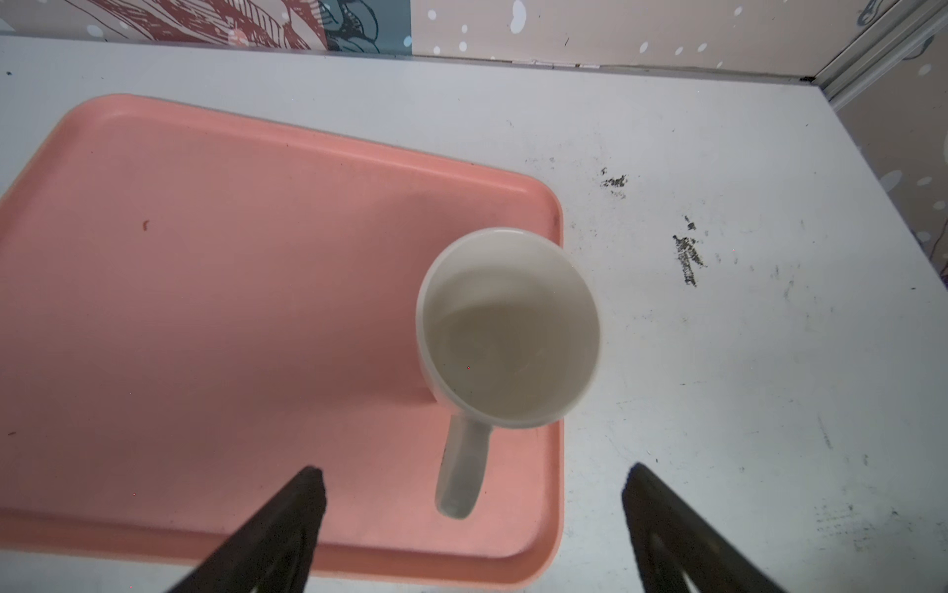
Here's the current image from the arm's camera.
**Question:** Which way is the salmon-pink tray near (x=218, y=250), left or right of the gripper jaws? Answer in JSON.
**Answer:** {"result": "left"}

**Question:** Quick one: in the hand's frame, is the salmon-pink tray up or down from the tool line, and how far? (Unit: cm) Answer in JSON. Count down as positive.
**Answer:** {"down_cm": -0.5}

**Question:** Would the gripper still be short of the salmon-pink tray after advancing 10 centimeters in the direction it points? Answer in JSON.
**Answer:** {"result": true}

